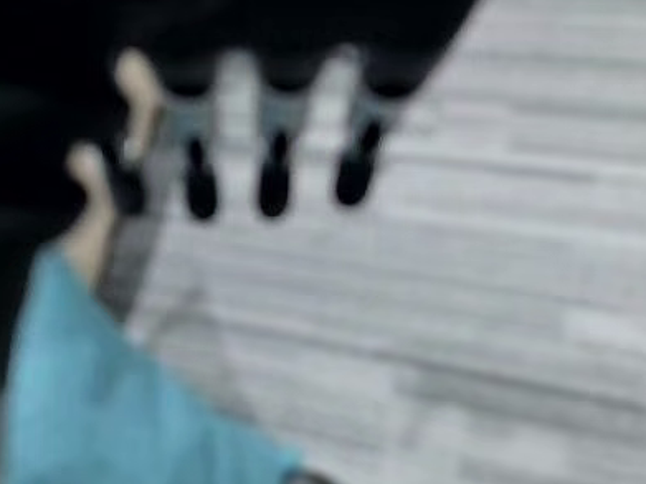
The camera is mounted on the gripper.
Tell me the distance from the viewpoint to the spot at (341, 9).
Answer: It's about 3.3 inches away.
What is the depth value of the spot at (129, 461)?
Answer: Depth: 12.4 inches.
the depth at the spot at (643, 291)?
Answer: Estimated at 24.1 inches.
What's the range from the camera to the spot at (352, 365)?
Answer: I'd say 22.7 inches.
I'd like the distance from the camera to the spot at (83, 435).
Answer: Roughly 11.5 inches.
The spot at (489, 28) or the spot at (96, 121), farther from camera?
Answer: The spot at (489, 28) is further.
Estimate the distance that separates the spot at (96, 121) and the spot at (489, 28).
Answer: About 32.9 inches, straight-line.
